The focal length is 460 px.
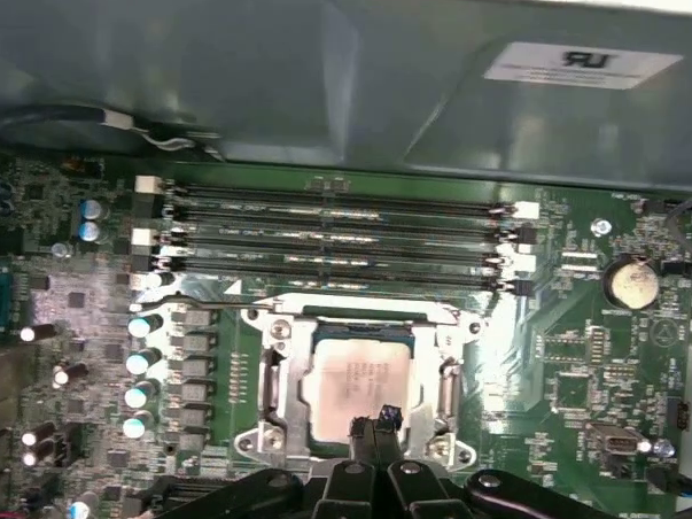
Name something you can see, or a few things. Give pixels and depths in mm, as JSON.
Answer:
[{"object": "cpu", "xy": [357, 374], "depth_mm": 187}, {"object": "green motherboard", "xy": [576, 370], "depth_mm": 198}]

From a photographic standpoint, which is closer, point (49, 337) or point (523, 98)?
point (523, 98)

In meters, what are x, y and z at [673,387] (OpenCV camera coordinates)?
(0.145, 0.057, 0.200)

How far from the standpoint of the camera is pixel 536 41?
77 millimetres

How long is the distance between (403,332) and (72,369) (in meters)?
0.137

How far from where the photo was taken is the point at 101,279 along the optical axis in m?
0.192

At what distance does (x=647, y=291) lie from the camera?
192mm

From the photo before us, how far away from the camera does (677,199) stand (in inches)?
7.72

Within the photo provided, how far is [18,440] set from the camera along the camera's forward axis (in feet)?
0.628

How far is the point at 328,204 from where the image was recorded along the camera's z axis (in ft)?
0.632

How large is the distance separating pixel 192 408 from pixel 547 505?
0.142m

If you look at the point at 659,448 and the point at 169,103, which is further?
the point at 659,448

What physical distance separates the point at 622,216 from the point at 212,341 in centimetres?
18.6

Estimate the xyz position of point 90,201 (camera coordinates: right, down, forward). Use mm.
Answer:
(-104, -24, 183)

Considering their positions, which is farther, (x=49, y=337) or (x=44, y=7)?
(x=49, y=337)

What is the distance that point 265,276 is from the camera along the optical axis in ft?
0.635

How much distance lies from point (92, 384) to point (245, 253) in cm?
8.6

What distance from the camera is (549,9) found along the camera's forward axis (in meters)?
0.067
